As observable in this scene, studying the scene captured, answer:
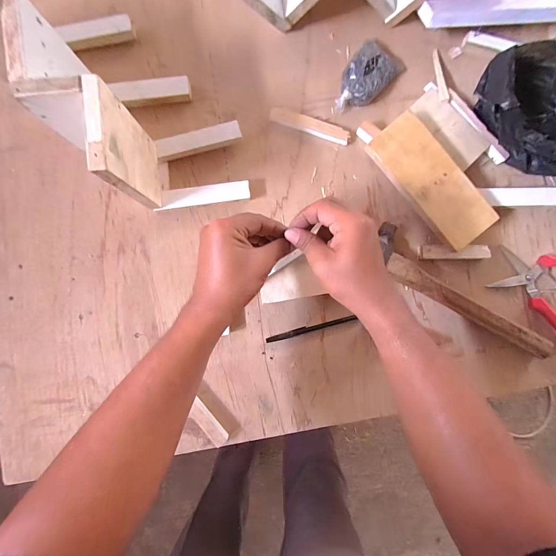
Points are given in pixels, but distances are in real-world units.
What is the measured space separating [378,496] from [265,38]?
4.633 ft

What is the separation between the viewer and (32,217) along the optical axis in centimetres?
44.2

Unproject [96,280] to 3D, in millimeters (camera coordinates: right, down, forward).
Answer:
(-263, 3, 445)

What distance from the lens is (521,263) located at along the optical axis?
0.473 m

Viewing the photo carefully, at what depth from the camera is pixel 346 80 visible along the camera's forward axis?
45.9 centimetres

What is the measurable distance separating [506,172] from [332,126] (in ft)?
0.916

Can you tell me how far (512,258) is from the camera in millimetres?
475

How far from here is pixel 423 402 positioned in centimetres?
28.9

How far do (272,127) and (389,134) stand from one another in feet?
0.565

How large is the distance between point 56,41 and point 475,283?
62.6 cm

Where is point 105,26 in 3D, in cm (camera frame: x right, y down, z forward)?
(-24.1, -35.2, 43.3)

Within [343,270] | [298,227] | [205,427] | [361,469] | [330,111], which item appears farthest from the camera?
[361,469]

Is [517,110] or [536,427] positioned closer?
[517,110]

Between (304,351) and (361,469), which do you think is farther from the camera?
(361,469)

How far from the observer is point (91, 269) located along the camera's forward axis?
0.445m

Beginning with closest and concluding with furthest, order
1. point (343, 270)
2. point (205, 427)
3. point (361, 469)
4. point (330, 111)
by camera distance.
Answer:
point (343, 270) < point (205, 427) < point (330, 111) < point (361, 469)

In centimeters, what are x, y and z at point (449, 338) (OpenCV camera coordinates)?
(25.4, 9.0, 45.4)

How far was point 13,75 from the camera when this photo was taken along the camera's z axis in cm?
28.9

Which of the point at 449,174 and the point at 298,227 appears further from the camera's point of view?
the point at 449,174

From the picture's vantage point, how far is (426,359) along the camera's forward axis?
0.289 meters

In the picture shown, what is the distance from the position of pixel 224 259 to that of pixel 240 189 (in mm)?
183

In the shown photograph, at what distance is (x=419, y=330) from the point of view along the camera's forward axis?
11.96 inches

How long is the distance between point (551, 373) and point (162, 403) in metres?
0.550
